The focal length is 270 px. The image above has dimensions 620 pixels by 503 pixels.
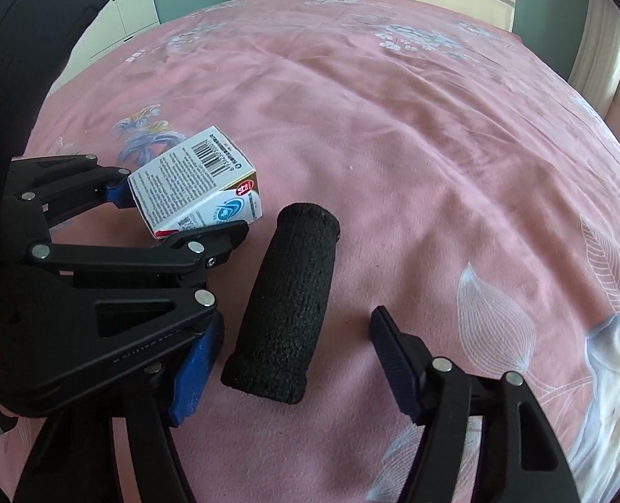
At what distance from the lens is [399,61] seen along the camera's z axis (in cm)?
28.4

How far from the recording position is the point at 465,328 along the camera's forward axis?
4.24 inches

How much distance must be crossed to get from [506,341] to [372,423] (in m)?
0.076

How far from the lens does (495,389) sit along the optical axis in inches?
2.59

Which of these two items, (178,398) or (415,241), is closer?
(178,398)

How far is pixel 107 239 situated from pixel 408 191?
0.198 meters

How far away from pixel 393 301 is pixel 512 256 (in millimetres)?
86

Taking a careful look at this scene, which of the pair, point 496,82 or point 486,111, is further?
point 496,82

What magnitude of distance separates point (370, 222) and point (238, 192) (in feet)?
0.232

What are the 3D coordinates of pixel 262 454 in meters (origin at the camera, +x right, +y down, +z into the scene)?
(-0.018, 0.083, 0.085)

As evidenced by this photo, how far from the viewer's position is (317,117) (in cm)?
19.4

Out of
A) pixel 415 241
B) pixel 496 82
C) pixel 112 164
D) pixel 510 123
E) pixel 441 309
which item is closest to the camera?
pixel 441 309

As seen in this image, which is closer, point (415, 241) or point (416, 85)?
point (415, 241)

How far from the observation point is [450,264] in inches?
4.99

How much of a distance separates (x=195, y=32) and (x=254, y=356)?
0.861 m

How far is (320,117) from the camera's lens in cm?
19.4

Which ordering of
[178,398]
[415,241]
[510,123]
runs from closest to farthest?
[178,398] → [415,241] → [510,123]

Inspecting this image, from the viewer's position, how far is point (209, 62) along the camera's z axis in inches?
11.71

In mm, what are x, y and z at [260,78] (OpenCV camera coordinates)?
(-51, -187, 244)

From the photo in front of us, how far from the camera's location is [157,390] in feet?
0.194

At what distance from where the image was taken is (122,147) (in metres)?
0.180

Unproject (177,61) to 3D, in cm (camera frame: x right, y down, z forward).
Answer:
(-20.6, -30.3, 30.8)

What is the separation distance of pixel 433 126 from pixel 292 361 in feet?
0.687
